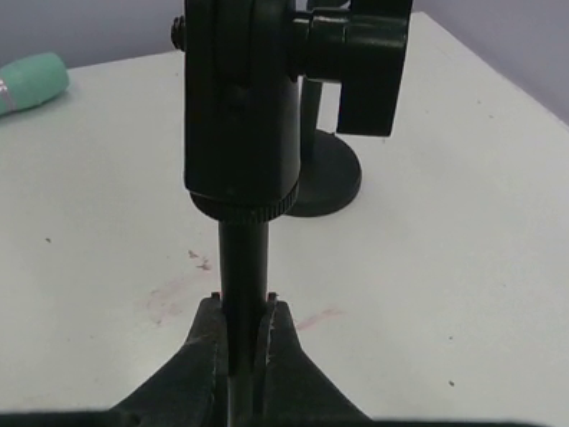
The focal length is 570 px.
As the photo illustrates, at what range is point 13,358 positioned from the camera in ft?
1.214

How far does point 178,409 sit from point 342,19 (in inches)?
2.97

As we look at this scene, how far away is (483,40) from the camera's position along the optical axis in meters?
0.709

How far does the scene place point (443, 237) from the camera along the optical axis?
48.3 cm

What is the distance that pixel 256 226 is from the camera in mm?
123

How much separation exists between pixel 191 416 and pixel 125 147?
19.08 inches

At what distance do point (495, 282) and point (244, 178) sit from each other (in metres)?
0.387

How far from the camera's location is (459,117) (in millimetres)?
611

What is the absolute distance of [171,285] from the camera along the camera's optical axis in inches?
16.72

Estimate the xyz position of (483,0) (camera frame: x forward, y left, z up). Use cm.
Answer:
(69.6, -24.0, 25.6)

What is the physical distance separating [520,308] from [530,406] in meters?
0.083

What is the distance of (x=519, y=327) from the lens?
424mm

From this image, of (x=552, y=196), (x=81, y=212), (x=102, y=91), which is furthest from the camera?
(x=102, y=91)

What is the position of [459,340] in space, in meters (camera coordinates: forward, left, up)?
(0.411, -0.128, -0.093)

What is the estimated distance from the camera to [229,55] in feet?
0.343

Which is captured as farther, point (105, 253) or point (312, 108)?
point (312, 108)

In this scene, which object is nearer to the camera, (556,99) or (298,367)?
(298,367)

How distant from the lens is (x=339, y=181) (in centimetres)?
50.3

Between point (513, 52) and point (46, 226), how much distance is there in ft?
1.791

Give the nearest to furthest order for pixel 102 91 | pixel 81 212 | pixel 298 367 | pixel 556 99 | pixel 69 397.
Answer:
pixel 298 367, pixel 69 397, pixel 81 212, pixel 102 91, pixel 556 99

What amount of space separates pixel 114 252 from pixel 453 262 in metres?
0.274

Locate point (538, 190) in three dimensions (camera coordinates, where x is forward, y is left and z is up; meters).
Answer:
(0.537, -0.239, 0.021)

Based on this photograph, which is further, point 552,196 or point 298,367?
point 552,196
